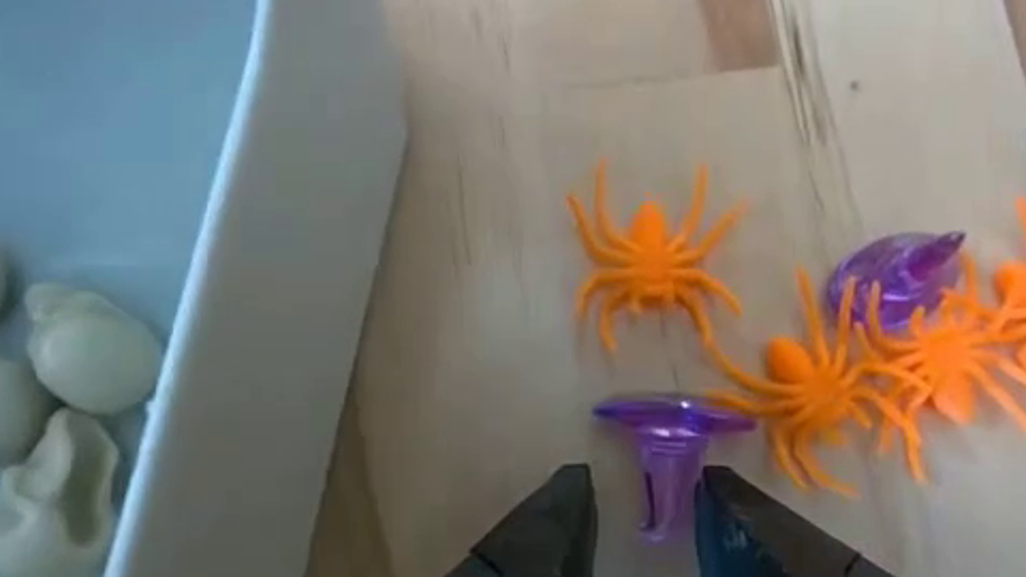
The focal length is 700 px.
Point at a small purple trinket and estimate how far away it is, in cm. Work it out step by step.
Pixel: (909, 259)
Opposite edges: (827, 284), (955, 279)
Apparent span = sqrt((955 - 827)^2 + (284 - 279)^2) = 128 px
True span: about 2.1 cm
Depth = focal length * true span / apparent span = 700 * 2.1 / 128 = 11.5 cm
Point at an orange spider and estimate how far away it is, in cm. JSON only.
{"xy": [653, 276], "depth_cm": 11.5}
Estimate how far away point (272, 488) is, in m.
0.087
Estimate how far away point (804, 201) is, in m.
0.118
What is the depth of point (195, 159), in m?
0.114
